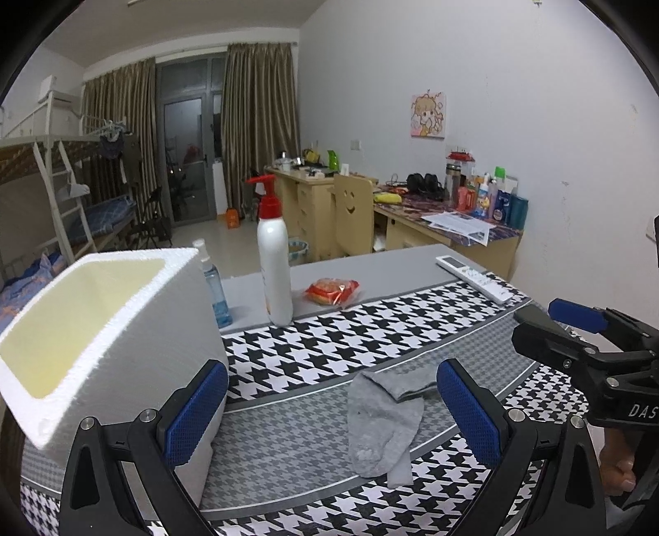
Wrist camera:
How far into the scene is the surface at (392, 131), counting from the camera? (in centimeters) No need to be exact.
157
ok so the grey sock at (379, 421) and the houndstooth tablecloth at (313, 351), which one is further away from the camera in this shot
houndstooth tablecloth
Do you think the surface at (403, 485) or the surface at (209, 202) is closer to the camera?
surface at (403, 485)
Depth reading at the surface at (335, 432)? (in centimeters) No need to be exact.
22
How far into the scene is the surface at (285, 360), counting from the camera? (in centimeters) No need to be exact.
30
